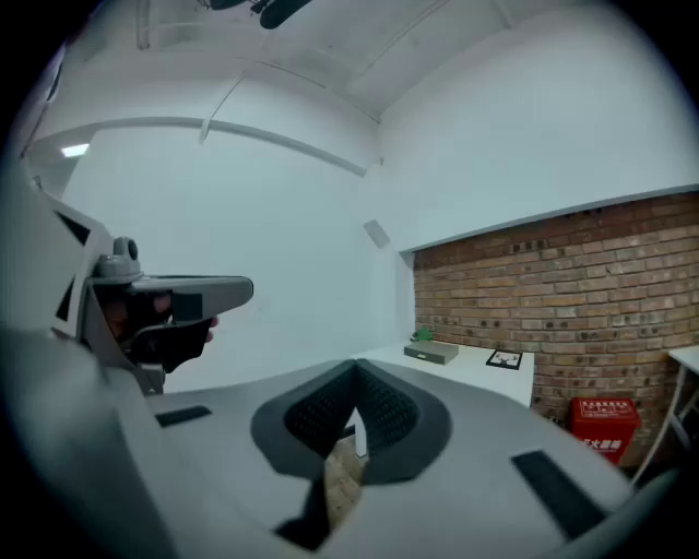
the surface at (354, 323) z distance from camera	1116 mm
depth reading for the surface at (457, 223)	847 mm
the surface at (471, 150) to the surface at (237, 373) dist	1840 mm
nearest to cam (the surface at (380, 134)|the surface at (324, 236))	The surface at (324, 236)
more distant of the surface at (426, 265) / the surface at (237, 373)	The surface at (426, 265)
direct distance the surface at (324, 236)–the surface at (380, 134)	1377 mm
